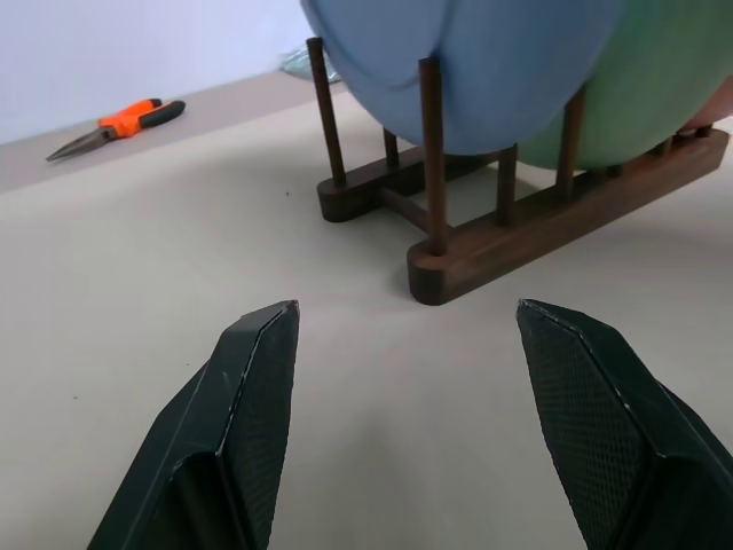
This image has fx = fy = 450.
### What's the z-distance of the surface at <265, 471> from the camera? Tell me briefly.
I'd estimate 7.3cm.

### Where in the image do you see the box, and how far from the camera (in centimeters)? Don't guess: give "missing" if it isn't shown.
missing

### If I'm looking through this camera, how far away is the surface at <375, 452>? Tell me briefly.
Close to 12.8cm.

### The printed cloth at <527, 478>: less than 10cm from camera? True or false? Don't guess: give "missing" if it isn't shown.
missing

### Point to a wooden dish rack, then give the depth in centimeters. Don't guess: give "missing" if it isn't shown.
<538, 217>, 20.9cm

